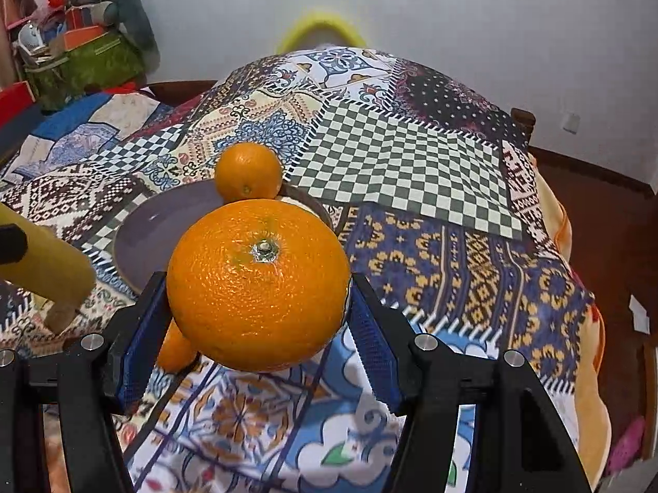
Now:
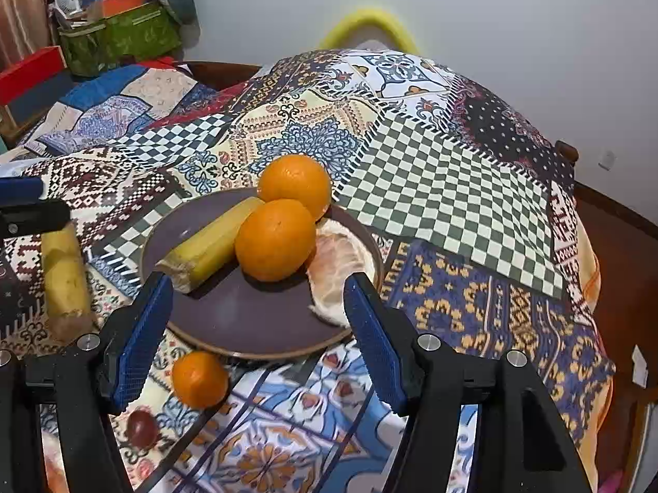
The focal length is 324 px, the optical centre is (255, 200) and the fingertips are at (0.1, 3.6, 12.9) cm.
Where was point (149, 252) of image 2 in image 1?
[119, 243]
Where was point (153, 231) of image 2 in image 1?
[123, 225]
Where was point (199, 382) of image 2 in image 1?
[172, 348]
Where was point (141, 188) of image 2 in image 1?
[111, 191]
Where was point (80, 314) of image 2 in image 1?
[64, 303]
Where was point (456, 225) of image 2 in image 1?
[403, 186]
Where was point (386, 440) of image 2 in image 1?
[353, 381]
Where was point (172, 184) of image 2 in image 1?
[138, 186]
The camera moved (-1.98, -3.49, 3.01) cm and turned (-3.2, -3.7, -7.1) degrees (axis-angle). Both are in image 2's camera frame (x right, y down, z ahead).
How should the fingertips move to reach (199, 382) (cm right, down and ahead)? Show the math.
Match in image 1: (172, 348)
Lens distortion: too large to triangulate
Depth ≈ 16.0 cm
Right of the camera ≈ -3.2 cm
Down from the camera ≈ 10.3 cm
From the fingertips = (right, down, depth) - fingertips = (-3.2, 10.3, 16.0) - (0.1, 3.6, 12.9) = (-3.3, 6.7, 3.1) cm
Would the fingertips close on that exact spot? no
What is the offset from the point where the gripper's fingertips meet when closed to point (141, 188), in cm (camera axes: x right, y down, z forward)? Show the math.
Match in image 1: (111, 191)
Lens distortion: small
Corrected for the turn = (111, 191) rotated by (3.2, 3.7, 7.1) degrees = (138, 157)
Disparity in y = 157 - 188 = -31 px
Pixels from centre = 157 - 200 = -43 px
Depth = (focal length * move down - pixels from centre * move ahead) / disparity = (324 * (-3.49) - (-43) * 3.01) / (-31) = (-1130.76 - (-129.43)) / (-31) = -1001.33 / (-31) = 32.3 cm
Right of the camera ≈ -11.9 cm
Down from the camera ≈ -1.3 cm
From the fingertips = (right, down, depth) - fingertips = (-11.9, -1.3, 32.3) - (0.1, 3.6, 12.9) = (-12.0, -4.9, 19.4) cm
Would the fingertips close on that exact spot? no
